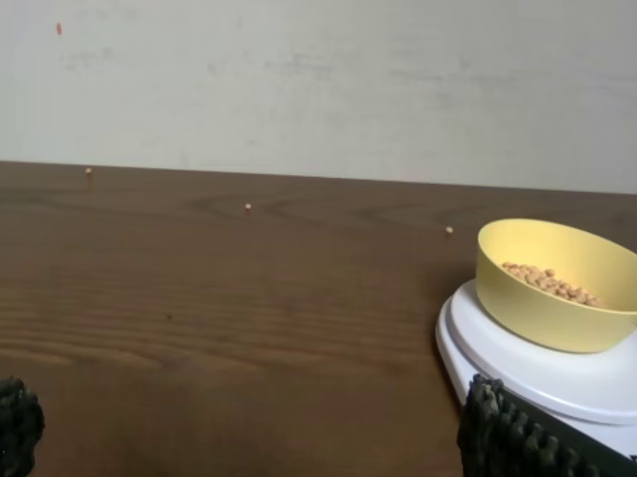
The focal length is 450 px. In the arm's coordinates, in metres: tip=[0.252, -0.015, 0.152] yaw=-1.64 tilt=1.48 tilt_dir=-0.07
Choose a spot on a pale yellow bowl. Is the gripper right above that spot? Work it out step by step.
Pale yellow bowl: at (565, 326)
Where the gripper would land: below the image
Gap right in the image ≈ 0.203 m
Gap up in the image ≈ 0.152 m
Image right, in the arm's axes = (cos(yaw), sin(yaw)) = (cos(-1.64), sin(-1.64)) = (-0.069, -0.998)
Image up, in the arm's axes = (-sin(yaw), cos(yaw)) = (0.998, -0.069)
Move = gap right × image right + gap up × image up = 0.203 × (-0.069, -0.998) + 0.152 × (0.998, -0.069) = (0.138, -0.213) m
Goal = tip + move = (0.252, -0.015) + (0.138, -0.213) = (0.390, -0.228) m
Distance to move = √(0.138² + (-0.213)²) = 0.254 m
Lined up (within 0.02 m)? 0.254 ≥ 0.02, so no
